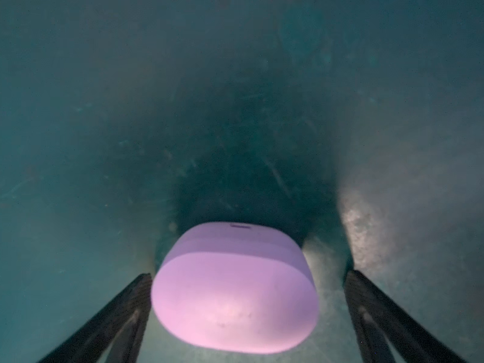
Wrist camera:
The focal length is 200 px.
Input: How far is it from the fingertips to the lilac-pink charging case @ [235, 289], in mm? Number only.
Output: 27
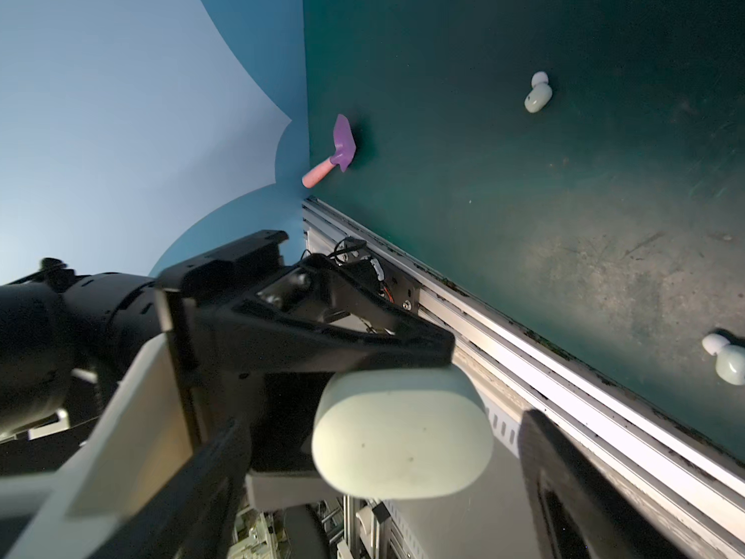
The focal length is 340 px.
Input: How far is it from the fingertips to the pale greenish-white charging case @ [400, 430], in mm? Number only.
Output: 11
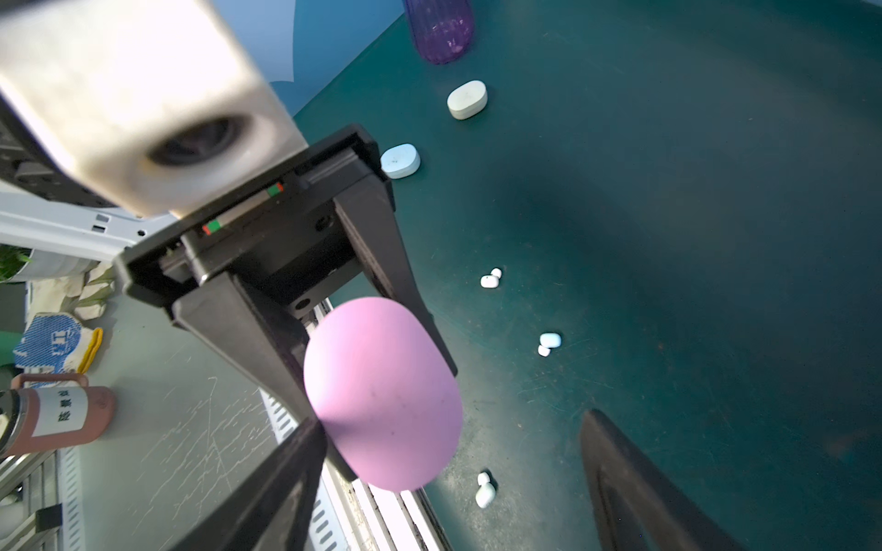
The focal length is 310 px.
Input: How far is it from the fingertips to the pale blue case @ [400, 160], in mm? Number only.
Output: 418
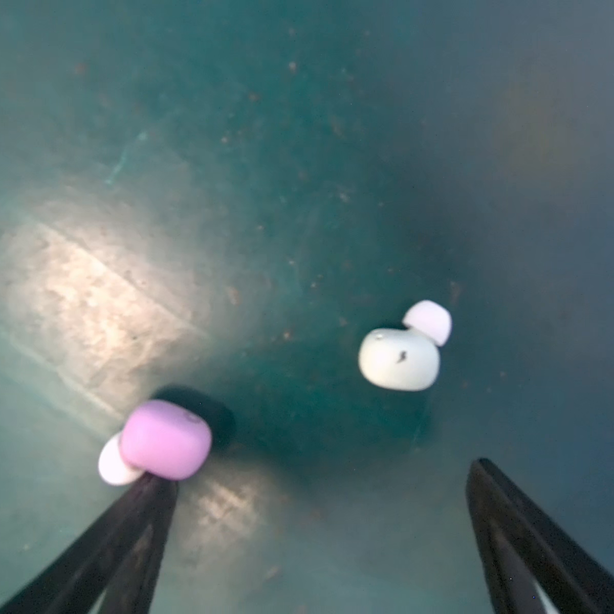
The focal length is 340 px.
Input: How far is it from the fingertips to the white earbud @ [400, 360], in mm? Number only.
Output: 38
